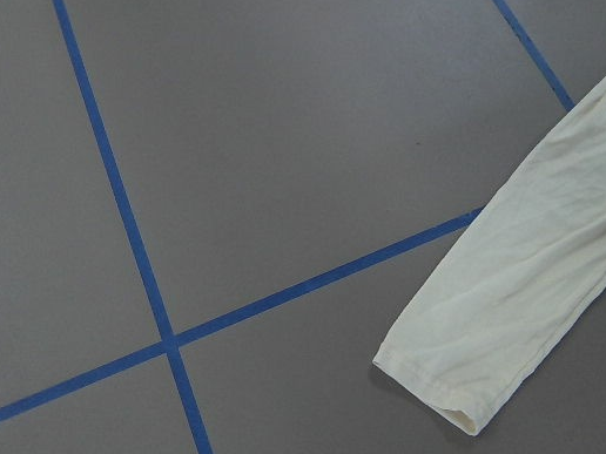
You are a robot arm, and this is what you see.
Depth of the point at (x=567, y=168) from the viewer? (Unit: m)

0.465 meters.

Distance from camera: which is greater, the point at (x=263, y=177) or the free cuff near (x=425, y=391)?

The point at (x=263, y=177).

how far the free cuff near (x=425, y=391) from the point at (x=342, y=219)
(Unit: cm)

15.1 centimeters.

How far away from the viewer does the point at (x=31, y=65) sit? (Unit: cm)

52.0 centimeters.

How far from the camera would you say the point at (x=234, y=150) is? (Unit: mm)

484 millimeters.

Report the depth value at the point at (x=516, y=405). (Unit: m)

0.407 meters.

